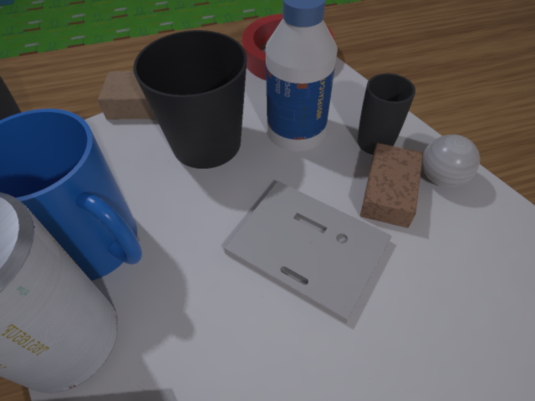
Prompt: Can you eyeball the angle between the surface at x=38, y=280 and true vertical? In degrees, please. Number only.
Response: 0

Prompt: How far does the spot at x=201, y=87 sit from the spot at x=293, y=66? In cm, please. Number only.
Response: 11

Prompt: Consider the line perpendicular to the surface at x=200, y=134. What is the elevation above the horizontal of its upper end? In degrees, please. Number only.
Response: 7

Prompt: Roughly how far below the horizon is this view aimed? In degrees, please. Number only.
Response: 53

